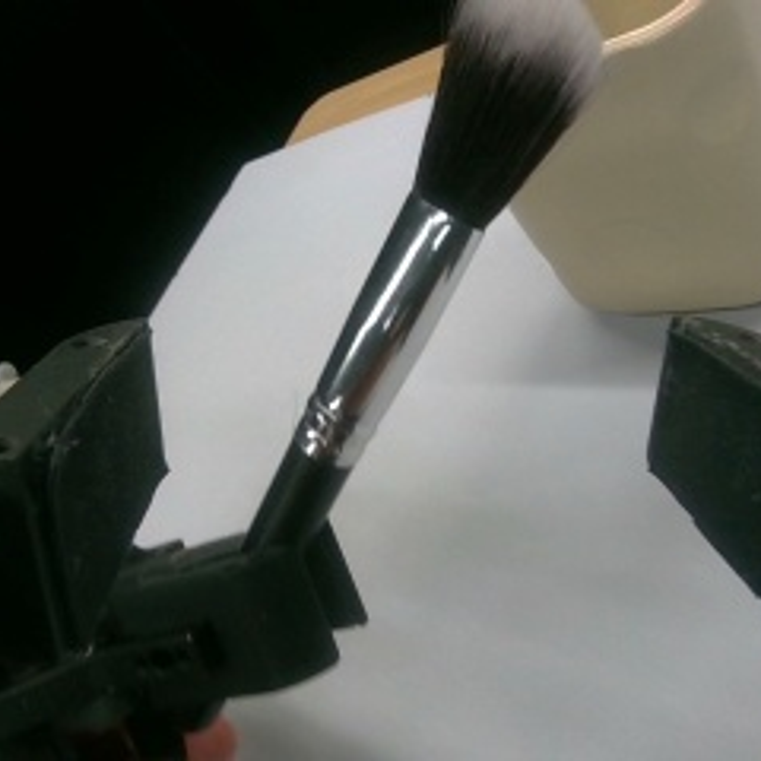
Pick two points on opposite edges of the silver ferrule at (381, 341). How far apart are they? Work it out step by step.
True size ≈ 4.5 cm
Edge pixels: (322, 461), (445, 214)
Size in pixels = √((445 - 322)² + (461 - 214)²) = 276 px
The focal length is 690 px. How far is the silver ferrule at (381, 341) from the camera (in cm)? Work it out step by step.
Depth = focal length · true size / size in pixels = 690 · 4.5 / 276 = 11.2 cm
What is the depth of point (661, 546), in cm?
19.9
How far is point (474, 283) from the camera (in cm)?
31.9
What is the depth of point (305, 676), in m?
0.118
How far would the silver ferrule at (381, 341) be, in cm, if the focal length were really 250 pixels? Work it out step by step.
Depth = focal length · true size / size in pixels = 250 · 4.5 / 276 = 4.1 cm
